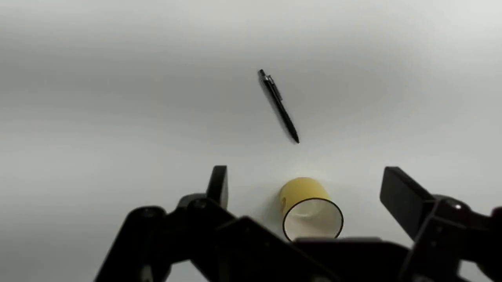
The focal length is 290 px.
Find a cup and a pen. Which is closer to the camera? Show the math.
Cup: pixel (312, 216), depth: about 50.3 cm
Pen: pixel (269, 82), depth: about 45.0 cm
Comparison: 45.0 < 50.3
Closer: pen
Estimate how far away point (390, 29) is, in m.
0.44
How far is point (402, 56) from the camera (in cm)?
45.2
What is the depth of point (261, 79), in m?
0.46
